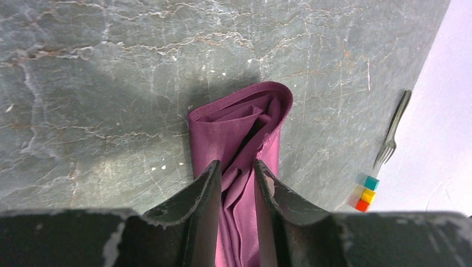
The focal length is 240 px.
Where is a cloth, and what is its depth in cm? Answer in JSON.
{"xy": [235, 125], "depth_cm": 16.6}
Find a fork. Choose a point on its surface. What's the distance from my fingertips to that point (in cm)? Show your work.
Where the fingertips would meet: at (236, 164), depth ≈ 14.9 cm
Fork: at (389, 147), depth ≈ 61.7 cm
Ahead = object depth - fingertip depth = 61.7 - 14.9 = 46.8 cm
Right of the fingertips ≈ 38.8 cm
Down from the fingertips ≈ 1.4 cm
Straight-line distance = √(ahead² + right² + down²) = √(46.8² + 38.8² + 1.4²) = 60.8 cm
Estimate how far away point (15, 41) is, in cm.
9.3
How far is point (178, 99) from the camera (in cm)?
15.3
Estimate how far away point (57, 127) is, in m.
0.11
